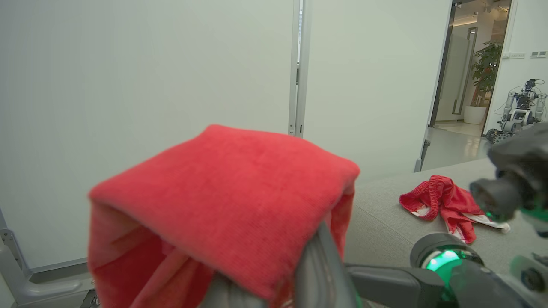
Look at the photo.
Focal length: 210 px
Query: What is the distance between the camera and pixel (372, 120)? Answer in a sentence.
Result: Seen from the camera, pixel (372, 120) lies at a depth of 112 cm.
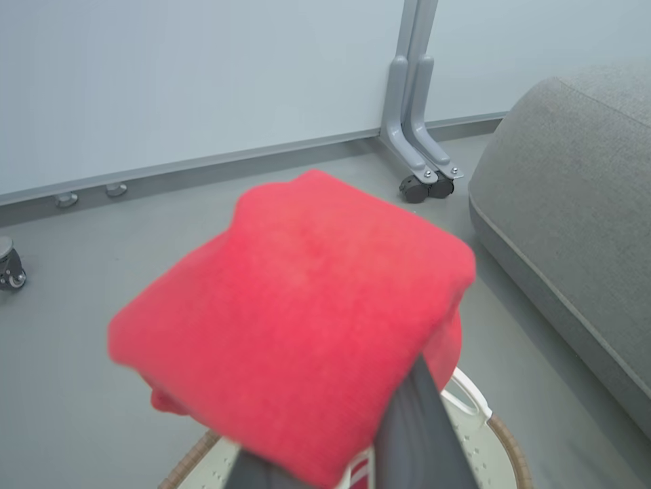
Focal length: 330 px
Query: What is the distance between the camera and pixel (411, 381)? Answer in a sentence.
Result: Seen from the camera, pixel (411, 381) lies at a depth of 7 cm.
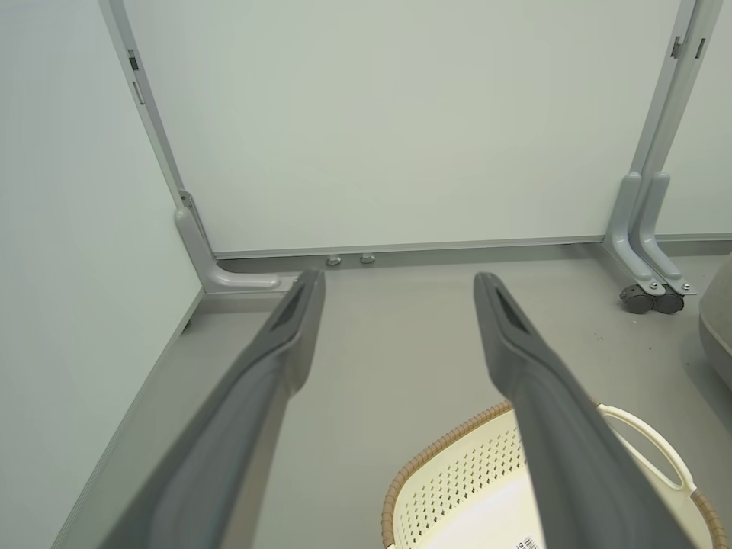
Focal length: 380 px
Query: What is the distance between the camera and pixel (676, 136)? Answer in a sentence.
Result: Seen from the camera, pixel (676, 136) lies at a depth of 70 cm.
